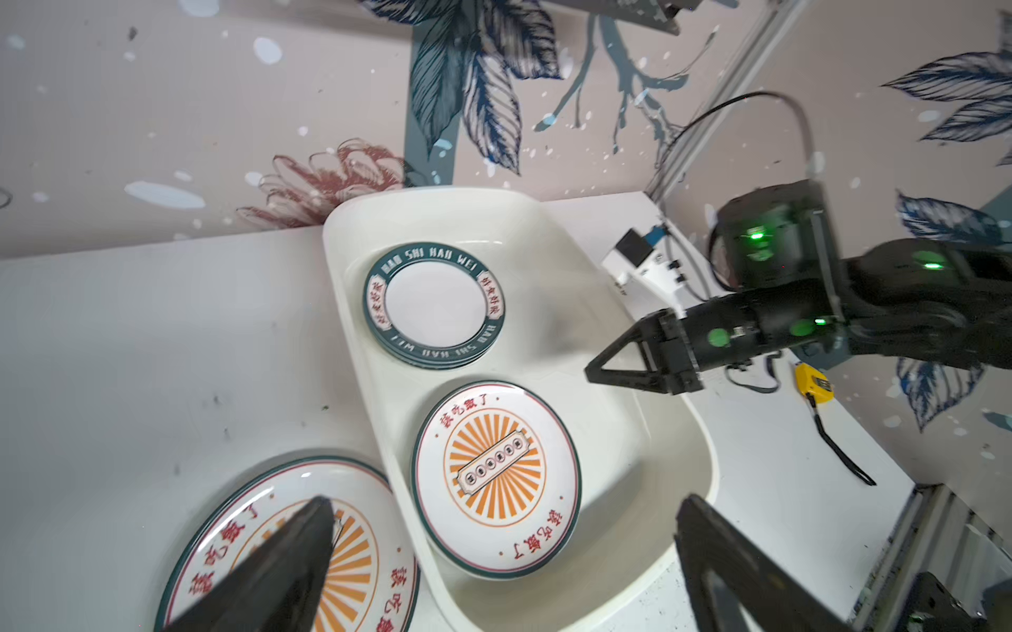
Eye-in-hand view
### how wide would u say the green-rimmed round white plate at x=434, y=304 is
about 180mm

